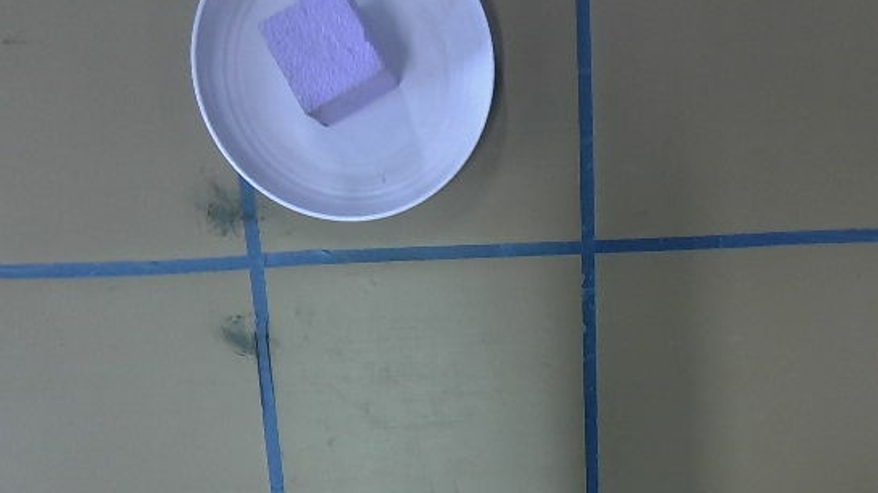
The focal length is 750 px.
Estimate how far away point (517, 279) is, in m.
0.545
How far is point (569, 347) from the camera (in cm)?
55.6
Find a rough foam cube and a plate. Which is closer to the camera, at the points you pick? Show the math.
Rough foam cube: at (334, 70), depth ≈ 44.9 cm
Plate: at (374, 165), depth ≈ 52.2 cm
Comparison: 44.9 < 52.2
Closer: rough foam cube
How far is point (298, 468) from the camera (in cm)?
56.4
